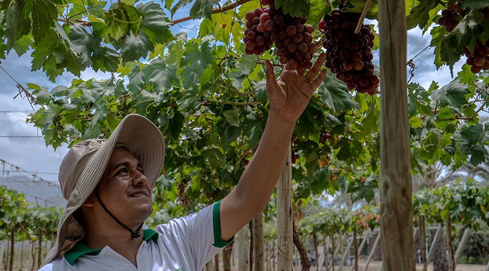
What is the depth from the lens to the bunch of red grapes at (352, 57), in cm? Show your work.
Edges: (346, 12), (358, 92)
Real size across the view ≈ 29.0 cm
Apparent size = sqrt((358 - 346)^2 + (92 - 12)^2) = 81 px
Focal length ≈ 360 px
Depth = focal length * real size / apparent size = 360 * 29.0 / 81 = 128.9 cm
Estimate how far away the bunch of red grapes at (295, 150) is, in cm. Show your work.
Edges: (293, 138), (293, 163)
Real size across the view ≈ 27.7 cm
Apparent size = 163 - 138 = 25 px
Depth = focal length * real size / apparent size = 360 * 27.7 / 25 = 398.9 cm
